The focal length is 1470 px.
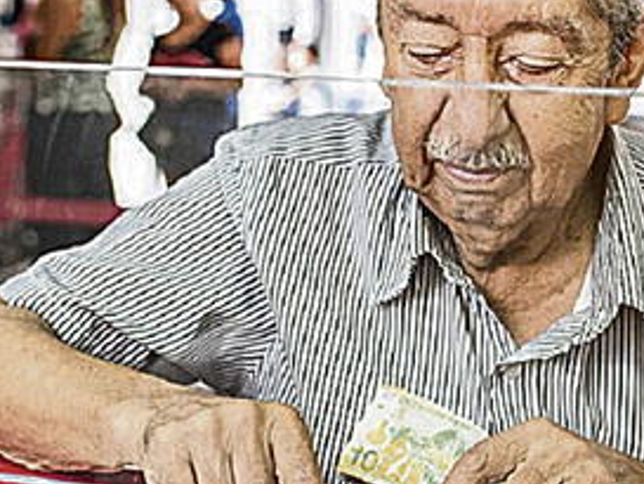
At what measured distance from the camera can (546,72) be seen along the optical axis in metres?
1.21

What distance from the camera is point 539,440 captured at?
110 cm

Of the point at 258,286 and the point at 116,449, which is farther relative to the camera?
the point at 258,286

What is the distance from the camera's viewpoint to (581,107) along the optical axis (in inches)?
47.2

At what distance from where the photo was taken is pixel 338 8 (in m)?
5.99

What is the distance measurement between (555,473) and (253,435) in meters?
0.22

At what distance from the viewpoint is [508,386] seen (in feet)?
4.22

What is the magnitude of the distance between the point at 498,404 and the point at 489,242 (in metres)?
0.14

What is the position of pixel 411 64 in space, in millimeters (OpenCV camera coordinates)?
(76, -151, 1245)

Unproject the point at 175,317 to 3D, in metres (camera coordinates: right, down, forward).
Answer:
(-0.14, 0.07, 1.39)

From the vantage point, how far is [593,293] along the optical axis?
51.5 inches

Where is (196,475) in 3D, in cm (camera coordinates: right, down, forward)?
(-9, 17, 106)

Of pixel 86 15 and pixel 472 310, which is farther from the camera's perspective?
pixel 86 15

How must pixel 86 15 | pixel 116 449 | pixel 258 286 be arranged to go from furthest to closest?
1. pixel 86 15
2. pixel 258 286
3. pixel 116 449

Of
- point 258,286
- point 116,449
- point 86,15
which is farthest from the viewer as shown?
point 86,15

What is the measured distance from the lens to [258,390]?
1396 mm

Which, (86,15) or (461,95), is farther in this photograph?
(86,15)

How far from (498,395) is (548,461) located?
0.69 feet

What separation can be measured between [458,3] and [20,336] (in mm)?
493

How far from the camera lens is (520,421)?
1.25m

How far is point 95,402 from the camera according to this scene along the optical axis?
1222mm

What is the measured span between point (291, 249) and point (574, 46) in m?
0.33

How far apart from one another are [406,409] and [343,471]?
0.48 feet
